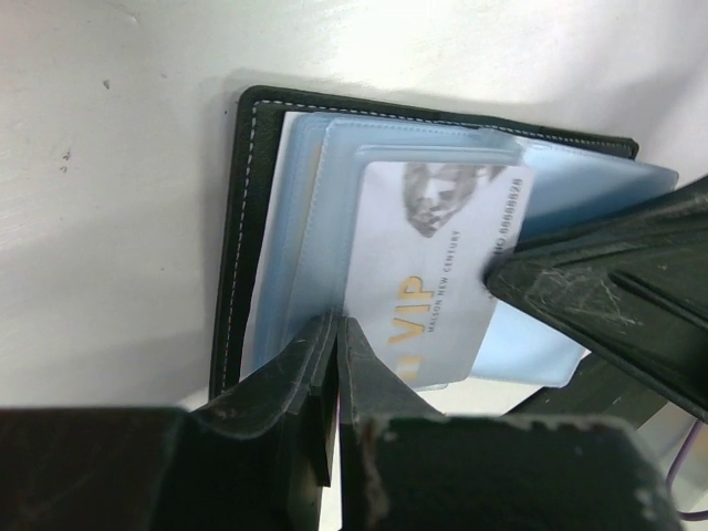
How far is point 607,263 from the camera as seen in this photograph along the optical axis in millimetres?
141

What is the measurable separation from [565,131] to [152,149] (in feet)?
0.49

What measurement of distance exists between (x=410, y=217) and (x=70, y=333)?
94 millimetres

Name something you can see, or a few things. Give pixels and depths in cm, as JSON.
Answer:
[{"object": "VIP card", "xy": [429, 278], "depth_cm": 15.4}, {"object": "open holder", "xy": [245, 221], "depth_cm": 12.3}]

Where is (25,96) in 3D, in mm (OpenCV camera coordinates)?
(-64, -33, 92)

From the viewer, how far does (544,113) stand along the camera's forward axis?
17.4 centimetres

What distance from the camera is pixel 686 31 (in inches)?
7.87

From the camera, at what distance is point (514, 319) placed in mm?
184

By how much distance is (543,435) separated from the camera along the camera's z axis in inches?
1.25

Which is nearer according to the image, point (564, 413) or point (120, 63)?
point (120, 63)

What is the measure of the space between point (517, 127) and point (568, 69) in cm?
3.0

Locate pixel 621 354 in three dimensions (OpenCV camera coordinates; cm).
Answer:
(8.2, 2.7, 14.6)

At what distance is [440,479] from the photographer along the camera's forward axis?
0.099 feet

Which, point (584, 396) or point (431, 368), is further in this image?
point (584, 396)

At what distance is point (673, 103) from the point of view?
0.22 metres

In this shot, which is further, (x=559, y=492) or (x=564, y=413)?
(x=564, y=413)

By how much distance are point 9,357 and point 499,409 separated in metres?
0.22

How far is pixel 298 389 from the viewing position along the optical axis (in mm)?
86
